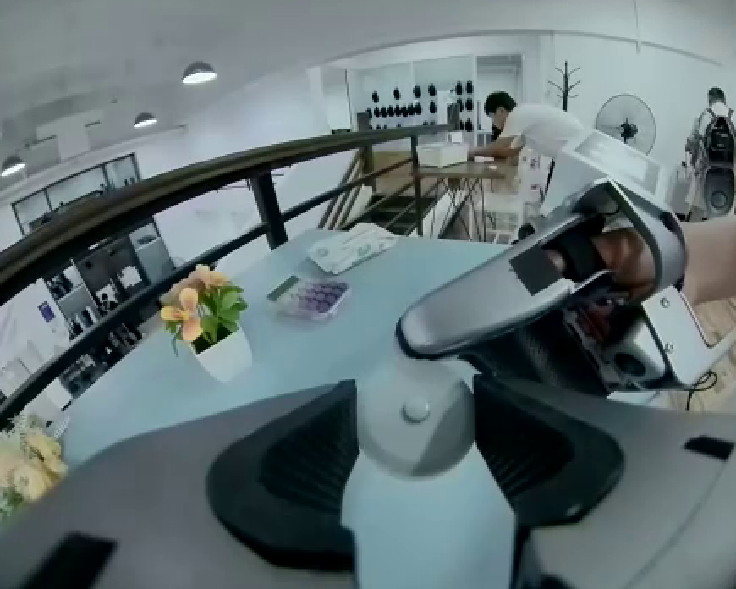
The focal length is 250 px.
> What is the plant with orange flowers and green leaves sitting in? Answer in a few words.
A white pot
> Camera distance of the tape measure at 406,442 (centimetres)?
9.3 cm
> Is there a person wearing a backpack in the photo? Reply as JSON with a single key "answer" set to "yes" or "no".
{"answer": "yes"}
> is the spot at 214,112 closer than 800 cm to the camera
Yes
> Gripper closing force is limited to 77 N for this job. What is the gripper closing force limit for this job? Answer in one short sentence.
The gripper closing force limit is 77 N.
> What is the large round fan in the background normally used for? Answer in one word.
Cooling
